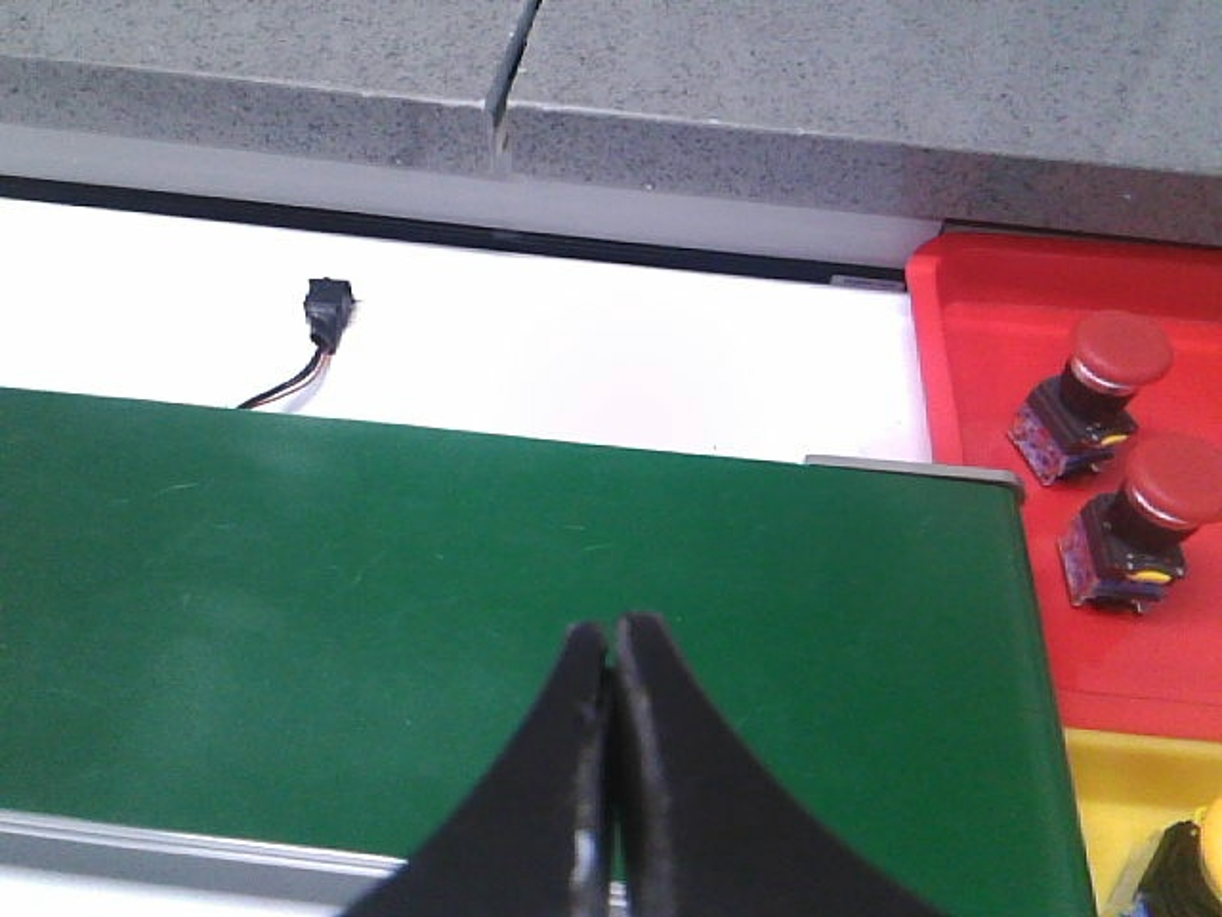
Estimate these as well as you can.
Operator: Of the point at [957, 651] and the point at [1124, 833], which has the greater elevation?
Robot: point at [957, 651]
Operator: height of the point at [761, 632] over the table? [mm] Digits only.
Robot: 69
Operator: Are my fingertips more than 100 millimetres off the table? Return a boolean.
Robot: true
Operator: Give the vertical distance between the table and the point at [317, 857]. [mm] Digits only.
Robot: 68
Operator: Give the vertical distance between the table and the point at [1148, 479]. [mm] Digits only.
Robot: 76
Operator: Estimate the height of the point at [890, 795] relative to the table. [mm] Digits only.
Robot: 70
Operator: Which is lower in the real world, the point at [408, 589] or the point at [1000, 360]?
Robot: point at [1000, 360]
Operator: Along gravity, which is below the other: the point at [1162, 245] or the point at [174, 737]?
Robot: point at [1162, 245]
